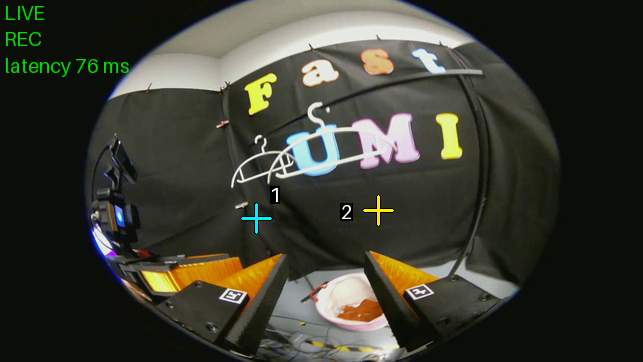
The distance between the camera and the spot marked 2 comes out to 36.9 in.
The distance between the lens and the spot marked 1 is 45.3 in.
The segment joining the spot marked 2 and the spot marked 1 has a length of 35.0 in.
